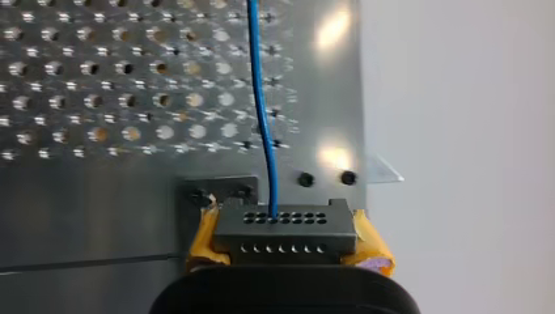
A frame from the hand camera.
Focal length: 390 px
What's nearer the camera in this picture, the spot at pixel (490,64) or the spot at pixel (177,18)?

the spot at pixel (177,18)

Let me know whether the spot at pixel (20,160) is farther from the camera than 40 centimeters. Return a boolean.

false

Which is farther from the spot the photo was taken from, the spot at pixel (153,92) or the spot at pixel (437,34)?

the spot at pixel (437,34)

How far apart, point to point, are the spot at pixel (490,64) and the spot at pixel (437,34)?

4.8 centimeters

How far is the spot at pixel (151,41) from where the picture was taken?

24.4 centimeters

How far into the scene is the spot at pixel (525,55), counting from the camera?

30.0 centimeters

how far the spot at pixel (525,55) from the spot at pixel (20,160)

35.7 centimeters

